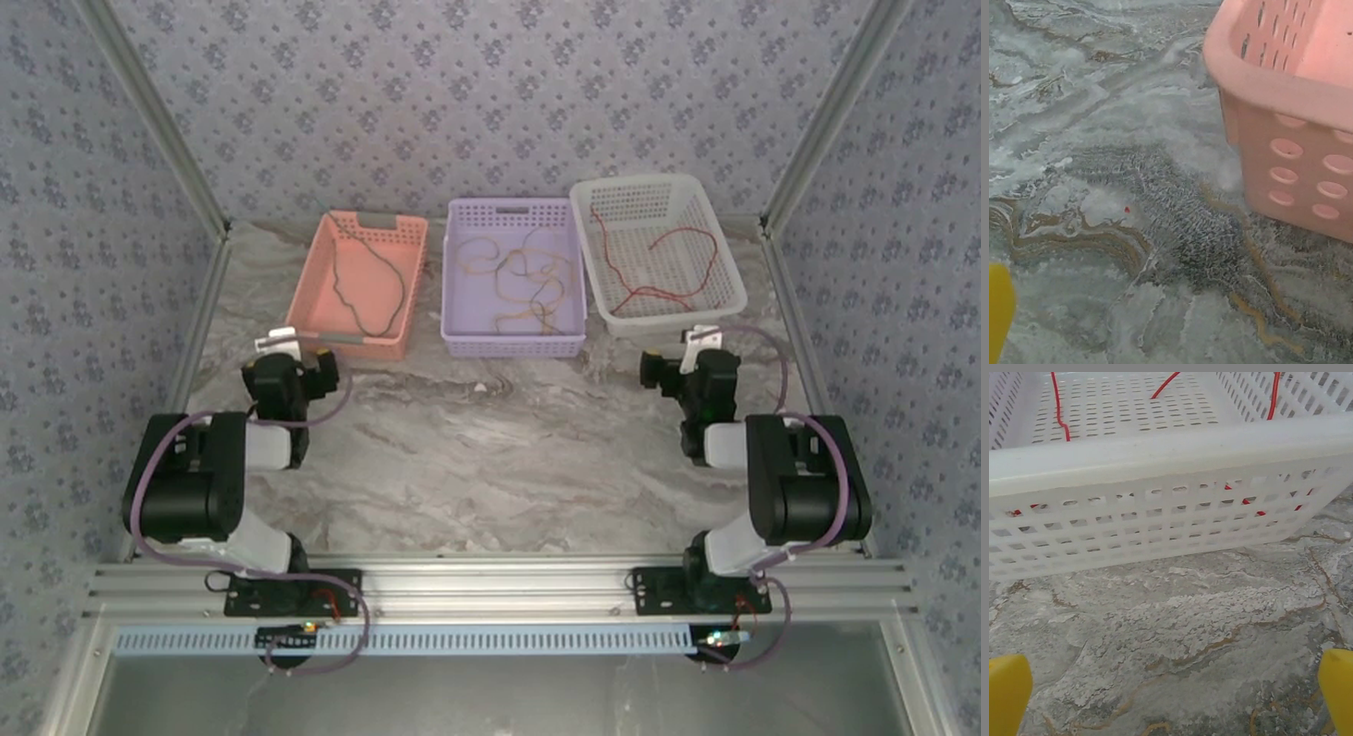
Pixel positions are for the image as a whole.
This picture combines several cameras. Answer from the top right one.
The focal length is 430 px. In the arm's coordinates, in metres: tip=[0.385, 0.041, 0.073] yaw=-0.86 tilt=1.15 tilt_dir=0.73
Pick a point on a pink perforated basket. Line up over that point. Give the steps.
Pink perforated basket: pixel (1343, 177)
Spot straight below the gripper: (1231, 351)
Offset right in the image: about 0.032 m
Offset up in the image: about 0.031 m
Image right, in the arm's axes = (cos(yaw), sin(yaw)) = (cos(-0.86), sin(-0.86)) = (0.652, -0.758)
Image up, in the arm's axes = (-sin(yaw), cos(yaw)) = (0.758, 0.652)
Move = offset right * image right + offset up * image up = 0.032 * (0.652, -0.758) + 0.031 * (0.758, 0.652) = (0.044, -0.004) m
Goal = tip + move = (0.385, 0.041) + (0.044, -0.004) = (0.429, 0.037) m
Distance to move = sqrt(0.044^2 + (-0.004)^2) = 0.044 m
Lined up before moving (within 0.02 m)? 0.044 >= 0.02, so no
